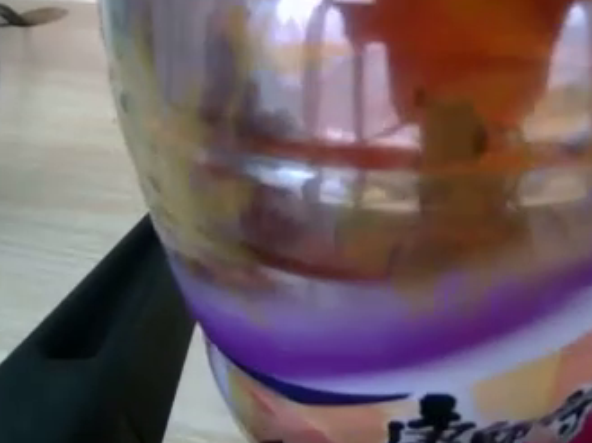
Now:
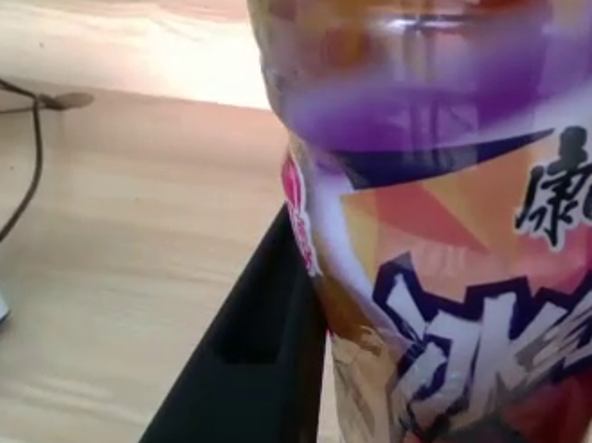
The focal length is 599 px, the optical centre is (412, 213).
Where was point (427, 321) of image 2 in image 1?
moved
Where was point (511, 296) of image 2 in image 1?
moved
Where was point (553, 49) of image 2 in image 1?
moved
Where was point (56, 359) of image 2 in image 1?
out of view
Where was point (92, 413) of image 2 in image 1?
hidden
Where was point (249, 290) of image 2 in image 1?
on the gripper
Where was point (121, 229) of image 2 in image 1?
[89, 157]
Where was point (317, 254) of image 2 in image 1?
moved
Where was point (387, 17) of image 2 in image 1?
moved
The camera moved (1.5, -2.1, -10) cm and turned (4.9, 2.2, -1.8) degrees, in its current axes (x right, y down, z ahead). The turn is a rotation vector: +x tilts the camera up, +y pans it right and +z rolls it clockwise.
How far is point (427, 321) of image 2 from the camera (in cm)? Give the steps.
Match in image 1: it moved, so can't triangulate
Estimated depth ≈ 7.7 cm
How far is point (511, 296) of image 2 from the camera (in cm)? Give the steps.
Match in image 1: it moved, so can't triangulate
Estimated depth ≈ 7.4 cm
